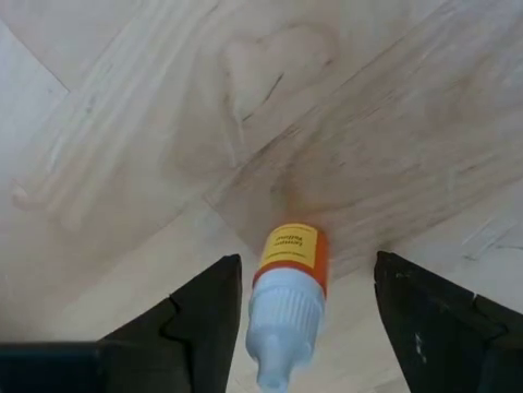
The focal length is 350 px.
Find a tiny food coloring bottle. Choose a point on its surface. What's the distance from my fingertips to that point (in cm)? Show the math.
Where the fingertips would meet: pixel (305, 262), depth ≈ 11.0 cm
Tiny food coloring bottle: pixel (291, 286), depth ≈ 8.5 cm
Forward = object depth - fingertip depth = 8.5 - 11.0 = -2.5 cm
Right of the fingertips ≈ -0.6 cm
Down from the fingertips ≈ 0.2 cm
Distance = √(forward² + right² + down²) = √((-2.5)² + (-0.6)² + 0.2²) = 2.6 cm
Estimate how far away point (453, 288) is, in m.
0.078
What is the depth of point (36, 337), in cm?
14.9
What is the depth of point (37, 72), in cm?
10.0
